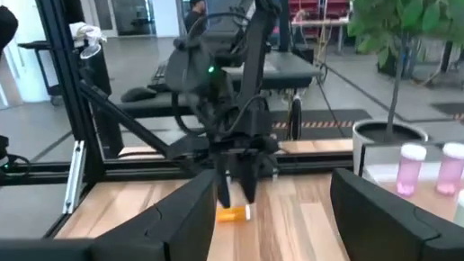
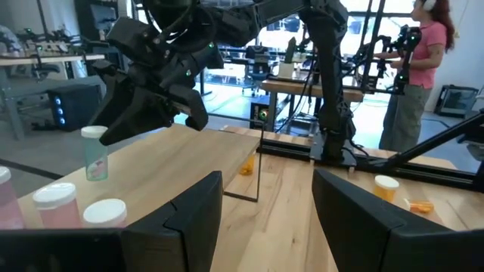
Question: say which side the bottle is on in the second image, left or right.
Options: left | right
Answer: left

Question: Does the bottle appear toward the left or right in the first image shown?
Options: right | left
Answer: right

